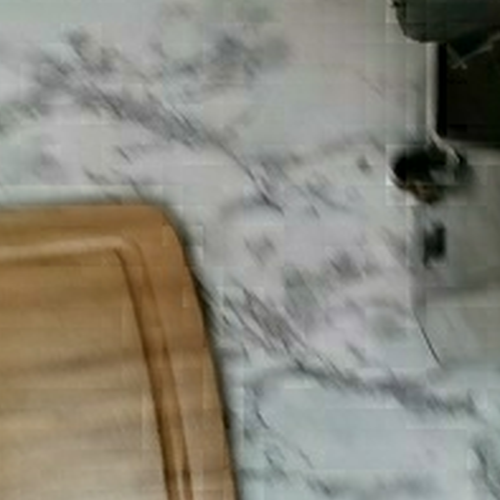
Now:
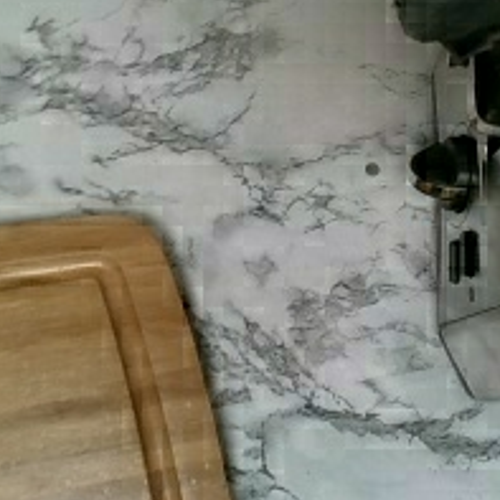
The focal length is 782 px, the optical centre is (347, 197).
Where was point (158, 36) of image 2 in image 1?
[179, 49]
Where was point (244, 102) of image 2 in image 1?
[252, 106]
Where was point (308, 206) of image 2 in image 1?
[304, 196]
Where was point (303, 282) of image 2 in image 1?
[298, 262]
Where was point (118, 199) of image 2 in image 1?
[138, 186]
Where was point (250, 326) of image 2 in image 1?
[249, 297]
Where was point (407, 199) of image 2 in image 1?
[392, 191]
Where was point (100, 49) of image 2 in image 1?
[127, 59]
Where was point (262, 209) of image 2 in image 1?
[264, 197]
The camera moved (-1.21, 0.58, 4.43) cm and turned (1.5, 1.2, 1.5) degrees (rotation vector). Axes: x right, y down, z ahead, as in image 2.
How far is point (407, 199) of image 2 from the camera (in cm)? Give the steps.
In image 1: (392, 191)
Lens distortion: small
Without the rotation = (392, 191) rotated by (-1.5, -1.2, -1.5) degrees = (376, 211)
Parallax in x = 376 - 407 = -31 px
Pixels from centre = 376 - 347 = 29 px
Depth = (focal length * move right - pixels from centre * move ahead) / parallax = (782 * (-1.21) - 29 * 4.43) / (-31) = (-946.22 - 128.47) / (-31) = -1074.69 / (-31) = 34.7 cm
